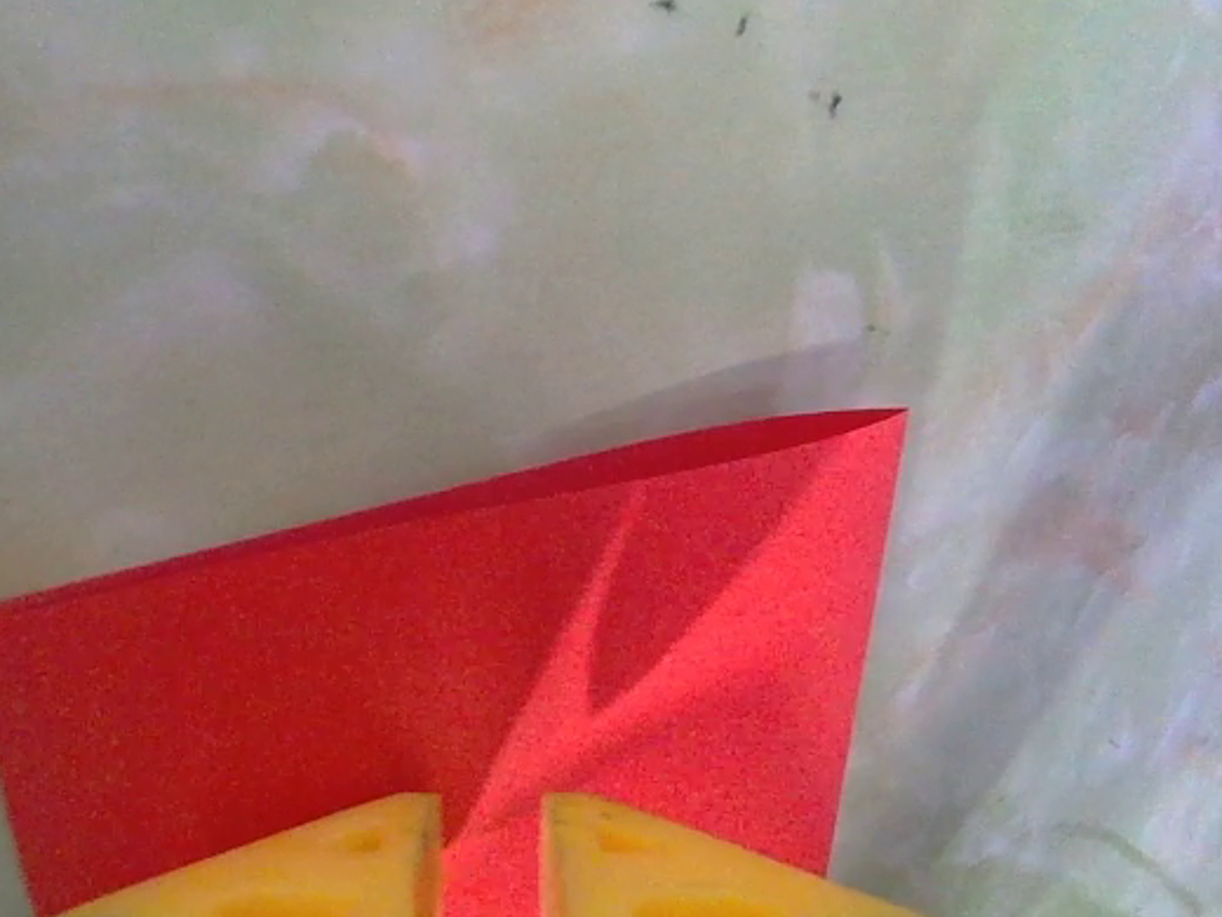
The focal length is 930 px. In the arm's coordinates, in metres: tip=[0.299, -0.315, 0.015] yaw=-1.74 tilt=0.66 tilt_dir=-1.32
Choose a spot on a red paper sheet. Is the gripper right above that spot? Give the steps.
Red paper sheet: at (633, 621)
Where the gripper would land: (490, 779)
Offset right in the picture ≈ 0.016 m
Offset up in the picture ≈ 0.015 m
Picture right, in the arm's axes = (cos(yaw), sin(yaw)) = (cos(-1.74), sin(-1.74)) = (-0.168, -0.986)
Picture up, in the arm's axes = (-sin(yaw), cos(yaw)) = (0.986, -0.168)
Move = offset right × picture right + offset up × picture up = 0.016 × (-0.168, -0.986) + 0.015 × (0.986, -0.168) = (0.012, -0.018) m
New position = tip + move = (0.299, -0.315) + (0.012, -0.018) = (0.311, -0.333) m
Length of the move = √(0.012² + (-0.018)²) = 0.022 m
Lined up (within 0.02 m)? 0.022 ≥ 0.02, so no
